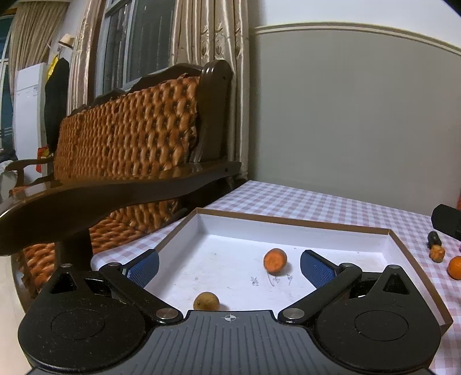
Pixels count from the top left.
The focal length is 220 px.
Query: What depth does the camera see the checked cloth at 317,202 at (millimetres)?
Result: 514 millimetres
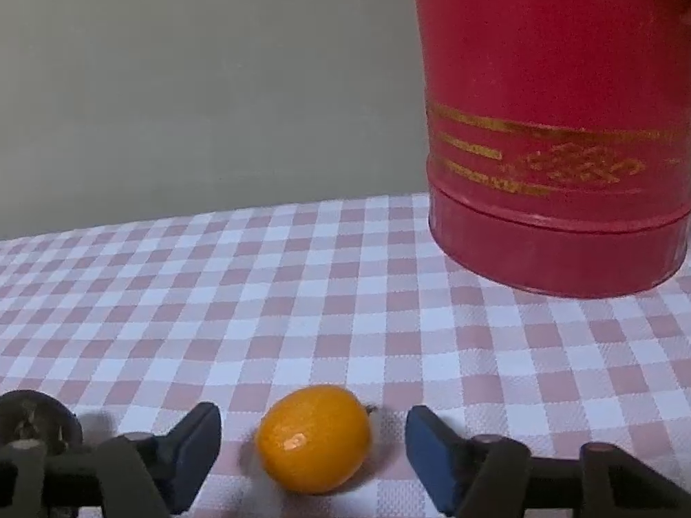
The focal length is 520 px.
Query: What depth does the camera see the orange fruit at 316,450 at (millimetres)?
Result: 139 millimetres
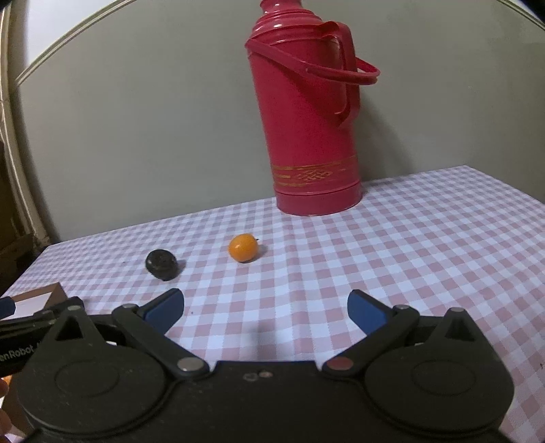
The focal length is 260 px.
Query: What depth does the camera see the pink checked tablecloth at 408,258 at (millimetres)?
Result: 236 millimetres
